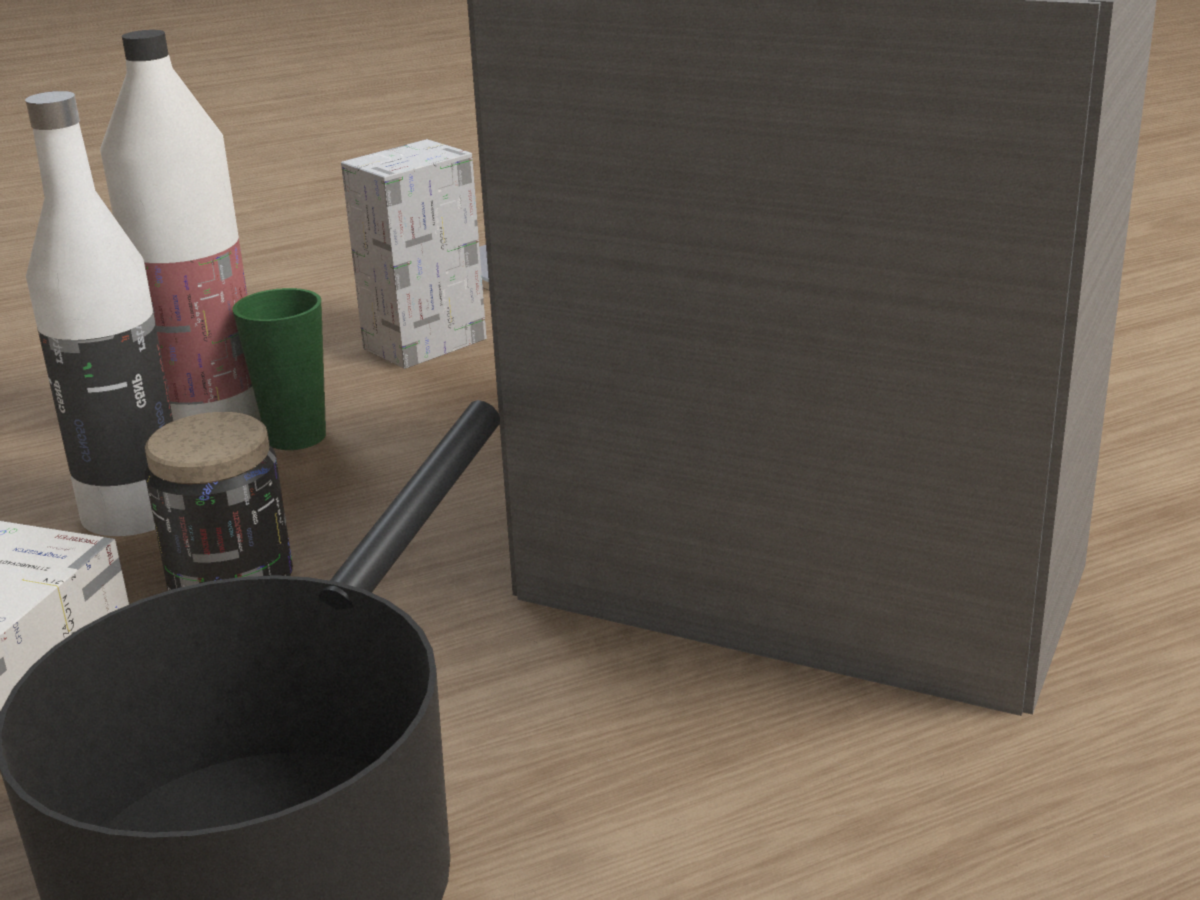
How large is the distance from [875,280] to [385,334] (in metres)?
0.629

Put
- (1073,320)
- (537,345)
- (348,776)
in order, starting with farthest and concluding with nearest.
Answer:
1. (537,345)
2. (348,776)
3. (1073,320)

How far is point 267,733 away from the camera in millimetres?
834

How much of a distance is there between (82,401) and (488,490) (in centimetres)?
28.7

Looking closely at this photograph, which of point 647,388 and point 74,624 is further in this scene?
point 74,624

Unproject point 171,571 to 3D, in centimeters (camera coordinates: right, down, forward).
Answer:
(-27.4, 7.8, 97.0)

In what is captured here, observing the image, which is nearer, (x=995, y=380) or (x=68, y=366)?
(x=995, y=380)

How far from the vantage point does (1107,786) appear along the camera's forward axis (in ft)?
2.607

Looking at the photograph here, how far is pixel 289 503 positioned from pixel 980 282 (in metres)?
0.556

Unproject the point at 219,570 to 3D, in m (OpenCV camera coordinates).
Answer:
(-0.240, 0.076, 0.957)

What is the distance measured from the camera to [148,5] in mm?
2850

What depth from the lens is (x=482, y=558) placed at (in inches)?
40.30

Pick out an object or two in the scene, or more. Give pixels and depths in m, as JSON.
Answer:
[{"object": "box", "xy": [415, 251], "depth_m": 1.275}, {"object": "jar", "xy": [216, 500], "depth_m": 0.936}]

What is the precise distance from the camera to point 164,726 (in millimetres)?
808

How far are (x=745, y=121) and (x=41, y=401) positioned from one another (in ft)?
2.479

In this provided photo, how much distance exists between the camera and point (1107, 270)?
82.3 centimetres

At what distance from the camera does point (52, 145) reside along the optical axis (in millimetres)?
965

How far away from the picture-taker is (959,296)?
759 millimetres
